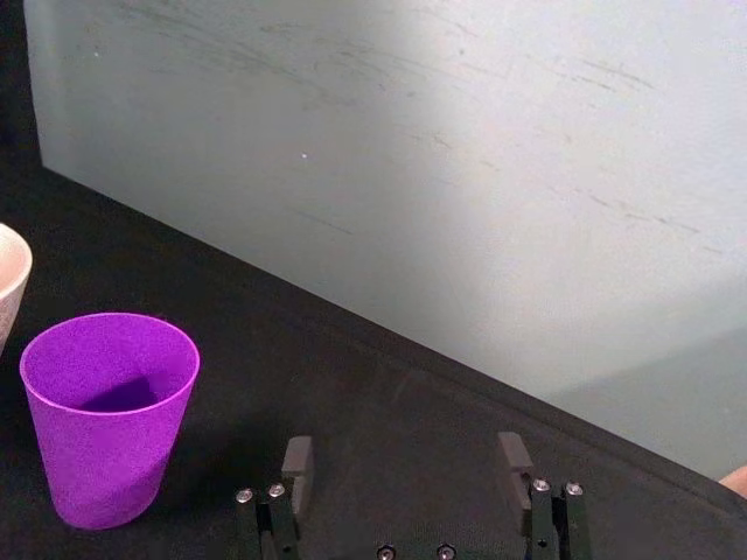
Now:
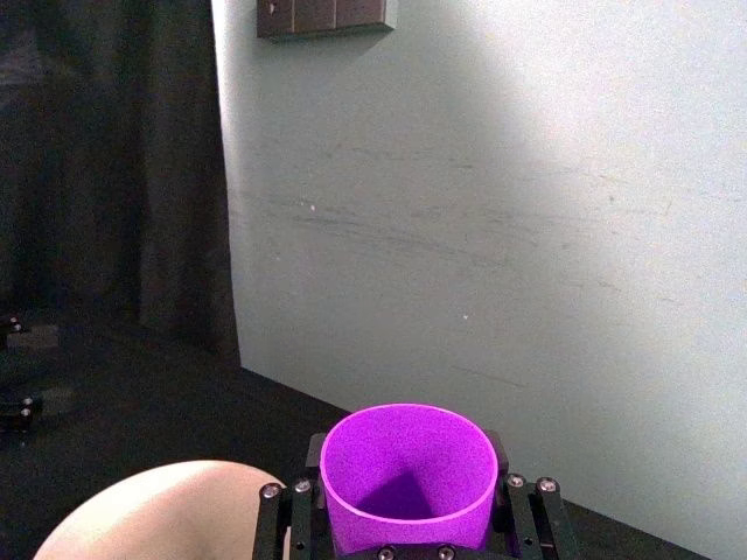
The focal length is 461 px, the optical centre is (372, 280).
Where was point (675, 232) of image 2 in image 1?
[509, 98]
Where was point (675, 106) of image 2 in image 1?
out of view
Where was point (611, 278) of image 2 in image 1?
[445, 134]
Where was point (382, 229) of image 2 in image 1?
[225, 39]
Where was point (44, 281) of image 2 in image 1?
out of view
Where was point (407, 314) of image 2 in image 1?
[245, 144]
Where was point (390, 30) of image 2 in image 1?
out of view
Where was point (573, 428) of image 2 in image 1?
[388, 276]
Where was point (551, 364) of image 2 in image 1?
[378, 213]
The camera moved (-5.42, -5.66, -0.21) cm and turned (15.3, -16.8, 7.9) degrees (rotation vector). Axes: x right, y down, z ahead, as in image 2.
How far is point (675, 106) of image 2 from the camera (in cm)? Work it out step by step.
Same point in image 1: out of view, so can't triangulate
Depth ≈ 56.0 cm
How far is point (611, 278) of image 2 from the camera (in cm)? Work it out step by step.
Same point in image 1: (445, 134)
Lens distortion: small
With the camera's turn undone = (445, 134) rotated by (-15.3, 16.8, -7.9) degrees = (573, 237)
Parallax in y = 237 − 278 = -41 px
Pixels from centre = 237 − 280 = -43 px
Depth = (focal length × move down − pixels from centre × move ahead) ÷ parallax = (461 × (-5.66) − (-43) × (-0.21)) ÷ (-41) = (-2609.26 − 9.03) ÷ (-41) = -2618.29 ÷ (-41) = 63.9 cm
